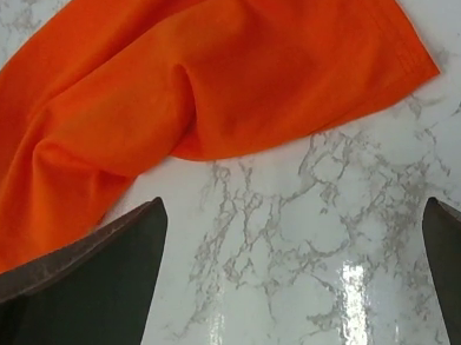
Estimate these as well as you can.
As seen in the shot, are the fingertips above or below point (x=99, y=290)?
above

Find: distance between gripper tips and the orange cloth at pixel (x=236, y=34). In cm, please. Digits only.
15.0

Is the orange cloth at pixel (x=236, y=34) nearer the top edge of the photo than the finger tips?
yes

